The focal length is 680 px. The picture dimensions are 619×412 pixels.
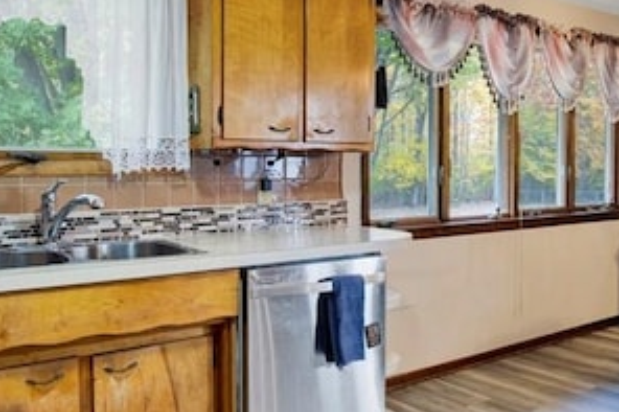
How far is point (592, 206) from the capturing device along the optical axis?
4807 mm

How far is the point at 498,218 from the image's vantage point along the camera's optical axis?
417cm

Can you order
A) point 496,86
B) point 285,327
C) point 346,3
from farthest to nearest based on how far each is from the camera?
point 496,86, point 346,3, point 285,327

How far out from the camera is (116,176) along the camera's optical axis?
289 cm

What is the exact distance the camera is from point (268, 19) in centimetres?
291

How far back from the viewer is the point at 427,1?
11.7 feet

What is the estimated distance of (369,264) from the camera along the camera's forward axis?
281 cm

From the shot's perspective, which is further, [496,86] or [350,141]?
[496,86]

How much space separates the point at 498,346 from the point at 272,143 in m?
2.19

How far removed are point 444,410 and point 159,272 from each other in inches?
69.2

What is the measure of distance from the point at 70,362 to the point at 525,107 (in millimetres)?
3187

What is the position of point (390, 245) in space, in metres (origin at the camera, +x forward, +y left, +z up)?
(2.90, -0.35, -0.17)

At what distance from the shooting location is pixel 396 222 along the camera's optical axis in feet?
12.3

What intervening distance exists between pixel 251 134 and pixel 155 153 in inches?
15.9

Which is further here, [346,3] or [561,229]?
[561,229]

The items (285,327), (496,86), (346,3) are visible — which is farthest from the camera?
(496,86)

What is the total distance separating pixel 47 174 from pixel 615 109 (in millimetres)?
3852

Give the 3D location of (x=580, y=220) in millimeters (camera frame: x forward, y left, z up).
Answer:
(4640, -1930, -103)

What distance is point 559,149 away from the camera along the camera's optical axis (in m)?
4.58

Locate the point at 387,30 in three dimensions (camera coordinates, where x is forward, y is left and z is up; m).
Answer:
(3.54, -0.42, 0.93)

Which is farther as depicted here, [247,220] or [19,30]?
[247,220]

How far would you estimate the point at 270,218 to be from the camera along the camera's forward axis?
331 centimetres

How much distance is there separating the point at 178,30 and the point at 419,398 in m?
2.19
